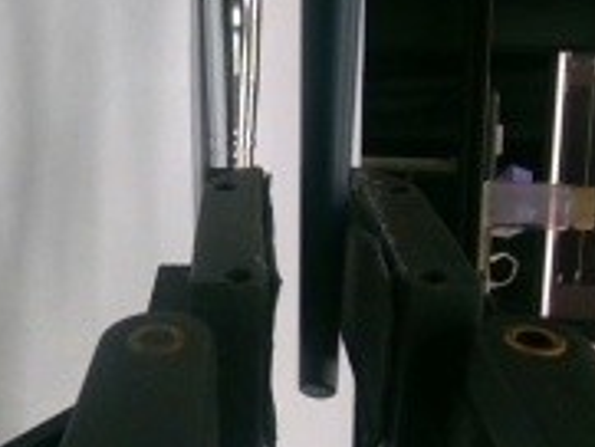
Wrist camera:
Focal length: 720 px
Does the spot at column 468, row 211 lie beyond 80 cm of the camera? Yes
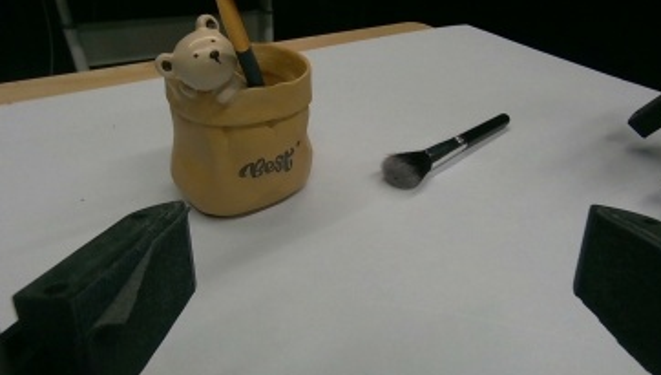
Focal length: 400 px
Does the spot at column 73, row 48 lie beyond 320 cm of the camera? No
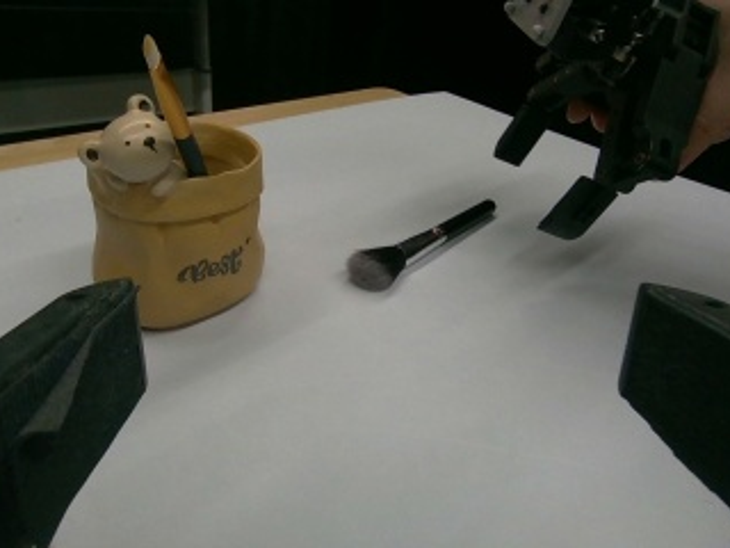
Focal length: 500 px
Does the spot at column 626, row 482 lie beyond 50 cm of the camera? No
